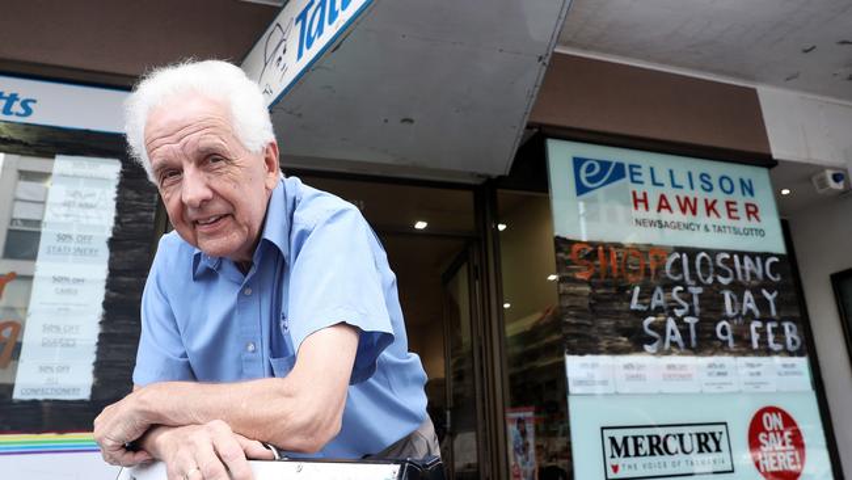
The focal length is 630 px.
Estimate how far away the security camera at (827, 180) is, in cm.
469.5
